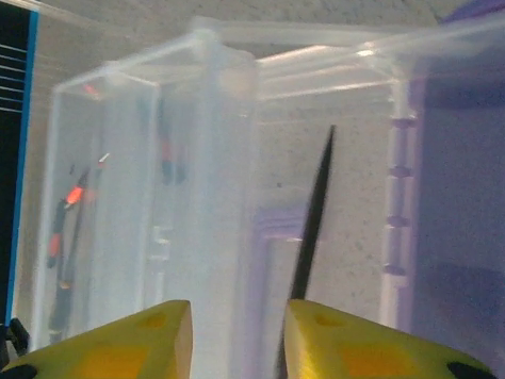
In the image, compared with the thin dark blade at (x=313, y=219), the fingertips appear lower.
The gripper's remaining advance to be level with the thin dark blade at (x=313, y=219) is 5.0 in.
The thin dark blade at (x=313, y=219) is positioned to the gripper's right.
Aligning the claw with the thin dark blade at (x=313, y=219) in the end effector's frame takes 1.7 in to the right and 2.3 in down.
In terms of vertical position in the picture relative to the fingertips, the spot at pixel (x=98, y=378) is further down.
